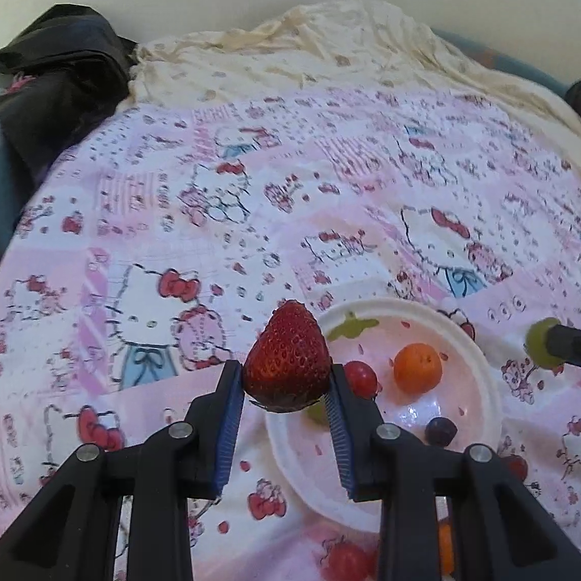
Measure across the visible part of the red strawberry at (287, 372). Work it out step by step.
Real size ≈ 3.9 cm
Endpoints: (265, 410), (317, 323)
Size in pixels = sqrt((317 - 265)^2 + (410 - 323)^2) = 101 px
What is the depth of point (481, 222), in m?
0.345
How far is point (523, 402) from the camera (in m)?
0.221
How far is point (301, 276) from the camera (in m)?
0.296
